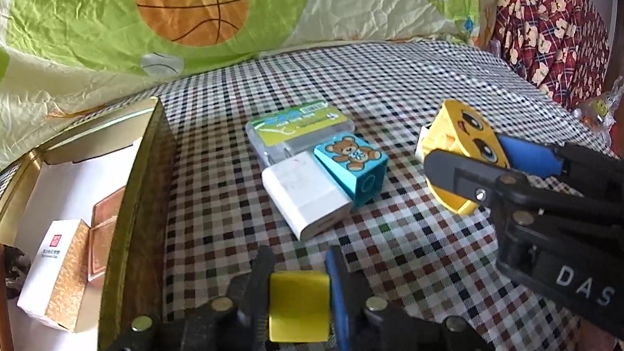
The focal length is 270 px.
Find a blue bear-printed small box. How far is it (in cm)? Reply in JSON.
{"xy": [358, 165], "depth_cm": 15.6}
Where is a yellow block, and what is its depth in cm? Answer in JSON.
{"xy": [300, 296], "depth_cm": 9.9}
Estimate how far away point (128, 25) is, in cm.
25.4
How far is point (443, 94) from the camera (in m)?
0.29
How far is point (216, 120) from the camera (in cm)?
26.7
